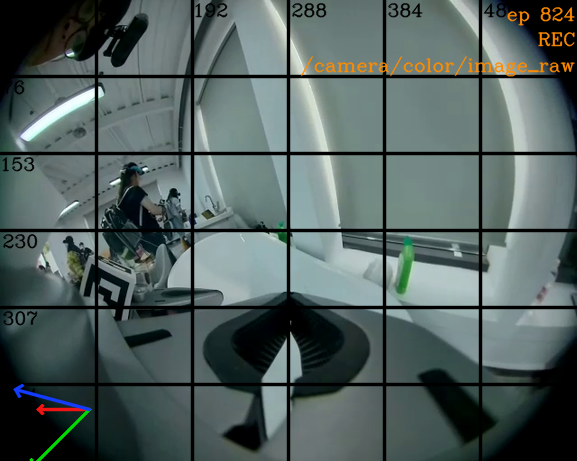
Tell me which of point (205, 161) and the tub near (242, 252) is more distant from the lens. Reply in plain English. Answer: When point (205, 161) and the tub near (242, 252) are compared by camera distance, the farther is point (205, 161).
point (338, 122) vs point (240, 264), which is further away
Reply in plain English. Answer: Seen from the camera, of point (338, 122) and point (240, 264) the further one is point (240, 264).
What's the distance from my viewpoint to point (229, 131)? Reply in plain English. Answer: In camera coordinates, point (229, 131) has a depth of 105.5 cm.
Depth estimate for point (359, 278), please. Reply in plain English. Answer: The distance between the lens and point (359, 278) is 45.9 cm.
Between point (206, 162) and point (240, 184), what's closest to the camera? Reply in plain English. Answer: Out of point (206, 162) and point (240, 184), closest to the camera is point (240, 184).
